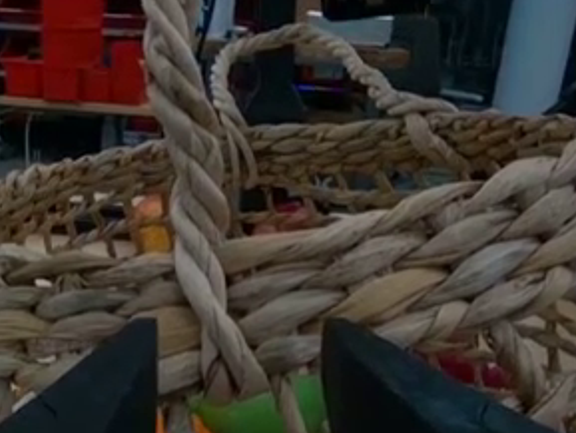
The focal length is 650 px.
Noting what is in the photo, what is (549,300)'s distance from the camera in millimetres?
143

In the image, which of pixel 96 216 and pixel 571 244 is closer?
pixel 571 244

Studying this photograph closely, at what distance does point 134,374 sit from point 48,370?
0.190ft

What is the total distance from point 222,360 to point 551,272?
0.074 meters

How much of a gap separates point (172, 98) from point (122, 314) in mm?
45

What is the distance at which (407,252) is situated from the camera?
0.142 m

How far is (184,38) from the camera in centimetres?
12.4

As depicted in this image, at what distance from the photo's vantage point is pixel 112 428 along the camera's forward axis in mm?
67

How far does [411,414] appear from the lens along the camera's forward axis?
0.076 metres

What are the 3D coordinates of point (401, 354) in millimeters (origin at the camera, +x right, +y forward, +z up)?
(15, 92, -19)

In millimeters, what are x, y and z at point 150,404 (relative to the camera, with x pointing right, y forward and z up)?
(-20, 89, -27)

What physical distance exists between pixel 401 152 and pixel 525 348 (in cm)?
19.9

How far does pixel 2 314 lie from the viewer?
0.133m

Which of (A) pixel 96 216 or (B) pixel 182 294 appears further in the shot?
(A) pixel 96 216

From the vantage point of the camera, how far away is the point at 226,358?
121 mm

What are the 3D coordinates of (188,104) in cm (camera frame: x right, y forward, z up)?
(-2.0, 12.6, 2.2)

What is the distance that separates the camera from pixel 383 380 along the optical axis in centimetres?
8.3

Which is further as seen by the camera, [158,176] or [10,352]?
[158,176]

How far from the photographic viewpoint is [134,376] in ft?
0.259

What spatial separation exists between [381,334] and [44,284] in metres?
0.074

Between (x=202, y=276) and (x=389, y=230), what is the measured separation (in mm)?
44
